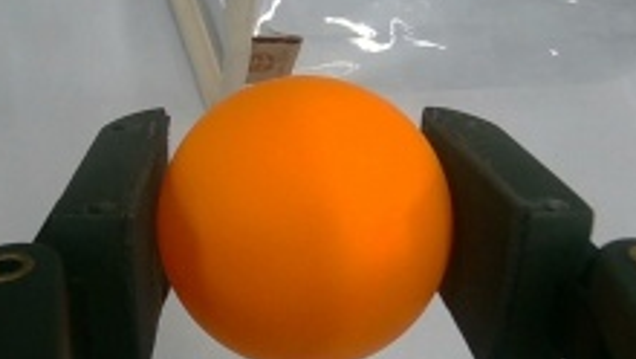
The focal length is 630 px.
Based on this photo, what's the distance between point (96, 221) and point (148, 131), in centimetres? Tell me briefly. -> Estimated: 3 cm.
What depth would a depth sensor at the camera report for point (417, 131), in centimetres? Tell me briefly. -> Depth: 10 cm.
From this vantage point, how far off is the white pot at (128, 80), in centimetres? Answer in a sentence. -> I don't see the white pot anywhere in the frame.
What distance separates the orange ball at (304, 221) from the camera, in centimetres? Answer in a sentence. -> It's about 8 cm away.
